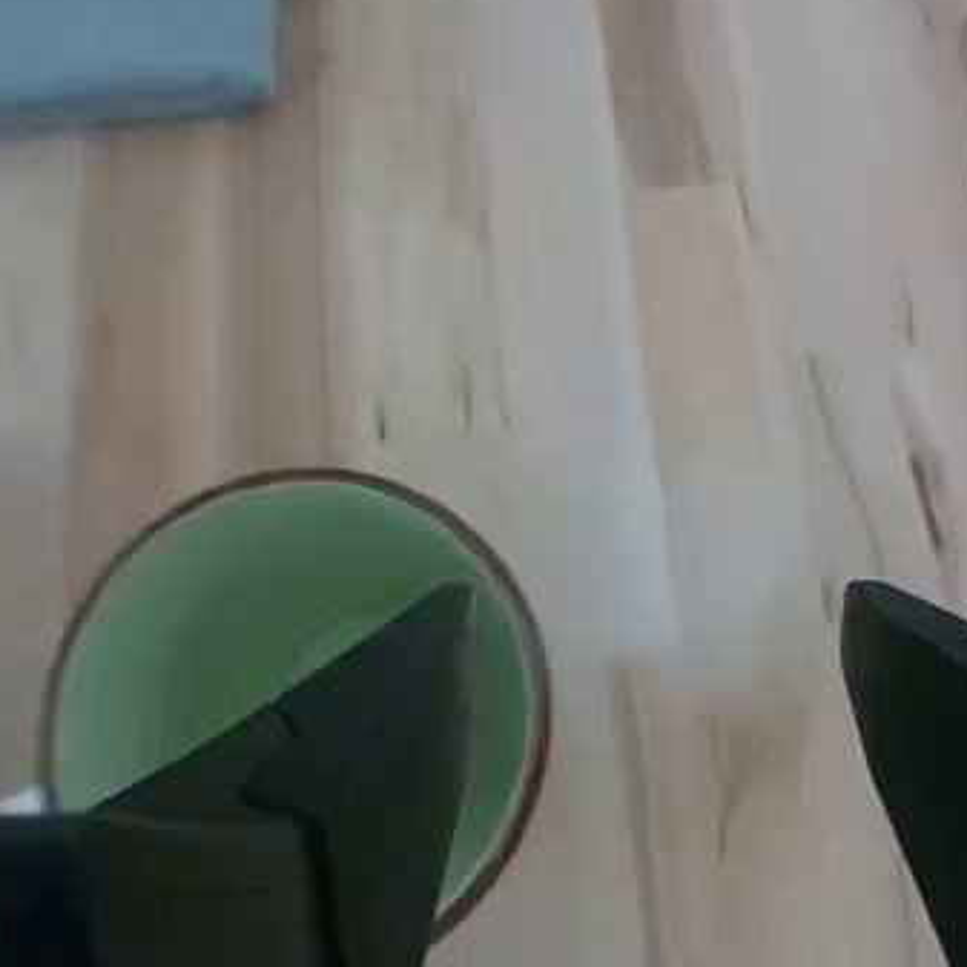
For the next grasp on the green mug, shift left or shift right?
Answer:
left
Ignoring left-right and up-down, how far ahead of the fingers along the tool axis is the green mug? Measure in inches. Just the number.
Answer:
3.0
